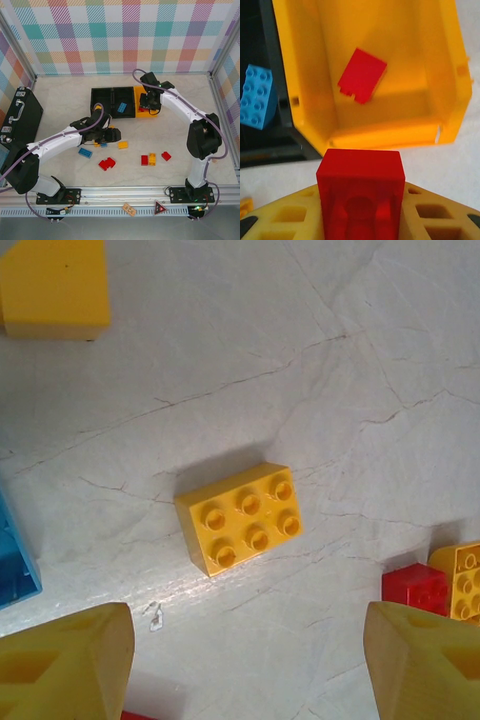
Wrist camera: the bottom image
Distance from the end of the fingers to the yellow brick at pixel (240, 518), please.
0.077 m.

